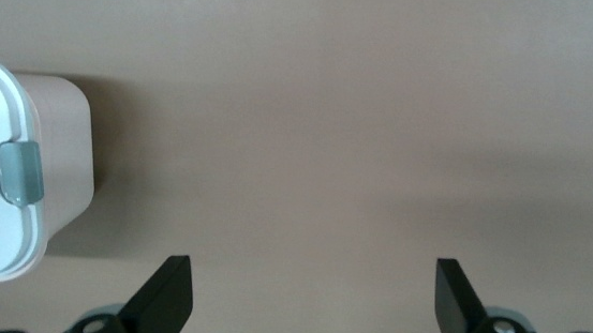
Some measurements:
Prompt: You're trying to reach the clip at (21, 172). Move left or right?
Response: Left

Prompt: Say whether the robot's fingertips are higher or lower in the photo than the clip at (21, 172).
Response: Lower

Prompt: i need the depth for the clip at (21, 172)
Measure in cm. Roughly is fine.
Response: ~41 cm

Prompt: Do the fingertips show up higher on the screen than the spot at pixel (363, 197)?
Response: No

